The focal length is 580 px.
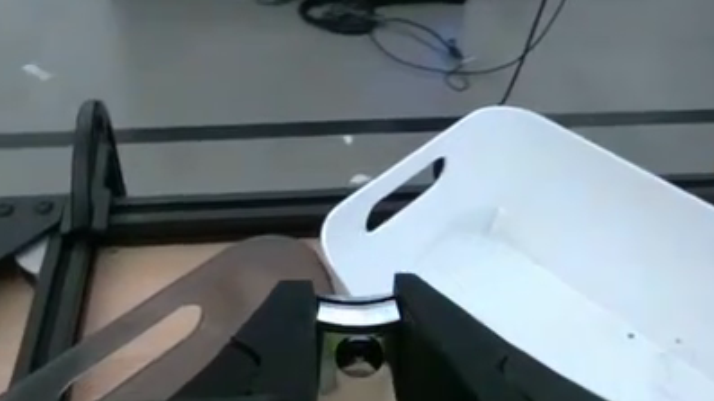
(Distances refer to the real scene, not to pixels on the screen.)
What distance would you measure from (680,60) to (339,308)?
8.510 ft

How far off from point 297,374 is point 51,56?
7.897 feet

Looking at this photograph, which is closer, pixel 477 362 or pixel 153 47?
pixel 477 362

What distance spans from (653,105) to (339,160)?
112.6cm

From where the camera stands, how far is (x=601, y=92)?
2115 millimetres

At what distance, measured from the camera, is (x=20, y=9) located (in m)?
2.336

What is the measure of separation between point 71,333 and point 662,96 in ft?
7.422

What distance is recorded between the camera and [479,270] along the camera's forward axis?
320mm

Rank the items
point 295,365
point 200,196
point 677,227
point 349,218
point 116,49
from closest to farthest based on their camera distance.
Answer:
point 295,365 < point 349,218 < point 677,227 < point 200,196 < point 116,49

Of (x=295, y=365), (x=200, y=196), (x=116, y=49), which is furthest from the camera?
(x=116, y=49)

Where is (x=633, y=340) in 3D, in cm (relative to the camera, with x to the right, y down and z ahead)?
(13.5, 6.9, 29.8)

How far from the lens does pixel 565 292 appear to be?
1.034 ft

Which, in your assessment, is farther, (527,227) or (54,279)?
(527,227)

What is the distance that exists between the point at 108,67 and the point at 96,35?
0.861 ft

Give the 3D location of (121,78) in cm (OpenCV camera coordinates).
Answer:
(-85.5, -44.3, 203.4)

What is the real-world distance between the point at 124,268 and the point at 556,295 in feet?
0.744

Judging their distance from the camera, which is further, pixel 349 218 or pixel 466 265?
pixel 466 265

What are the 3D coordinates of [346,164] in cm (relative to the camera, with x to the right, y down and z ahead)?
(-3.7, -10.9, 177.9)

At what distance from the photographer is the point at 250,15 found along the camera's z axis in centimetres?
240.3

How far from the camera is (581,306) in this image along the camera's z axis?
31.0cm

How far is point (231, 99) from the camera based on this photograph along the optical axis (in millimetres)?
1975

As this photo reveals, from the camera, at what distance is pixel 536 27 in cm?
241.9

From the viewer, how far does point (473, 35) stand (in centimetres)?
238.9
